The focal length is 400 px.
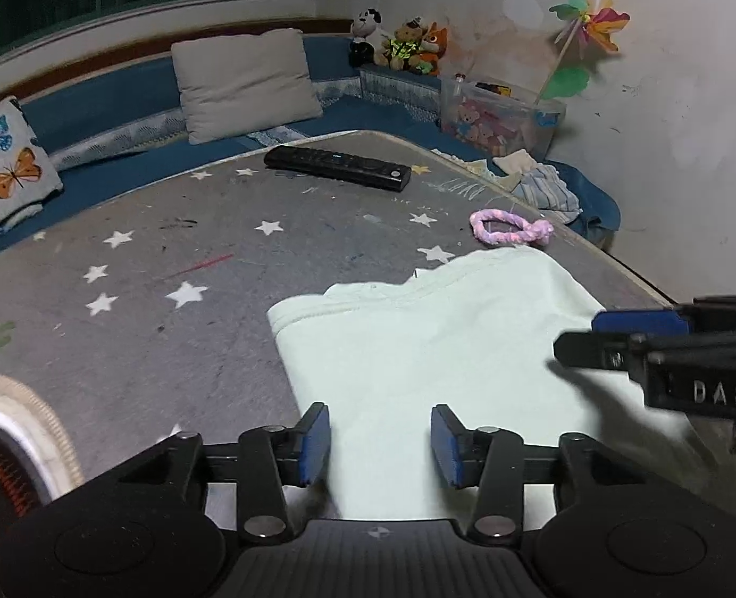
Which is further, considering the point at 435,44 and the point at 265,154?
the point at 435,44

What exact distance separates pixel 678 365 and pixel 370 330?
0.157m

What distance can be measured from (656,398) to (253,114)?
1671 millimetres

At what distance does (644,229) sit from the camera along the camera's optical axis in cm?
117.9

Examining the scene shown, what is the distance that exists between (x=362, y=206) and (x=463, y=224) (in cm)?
9.6

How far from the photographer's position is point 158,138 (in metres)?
1.406

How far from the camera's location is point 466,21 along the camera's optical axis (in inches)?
54.87

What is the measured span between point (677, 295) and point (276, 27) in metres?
2.347

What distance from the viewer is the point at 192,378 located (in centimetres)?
21.2

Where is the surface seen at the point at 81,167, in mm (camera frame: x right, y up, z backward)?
(-1173, 551, -1238)

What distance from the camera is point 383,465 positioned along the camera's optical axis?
0.162 meters

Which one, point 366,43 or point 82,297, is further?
point 366,43

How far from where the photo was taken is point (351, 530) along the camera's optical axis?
0.059 meters

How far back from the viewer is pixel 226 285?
10.79 inches

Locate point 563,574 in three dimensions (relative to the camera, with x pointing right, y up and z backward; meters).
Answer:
(0.028, -0.040, -0.042)

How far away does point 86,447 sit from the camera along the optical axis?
0.551 ft
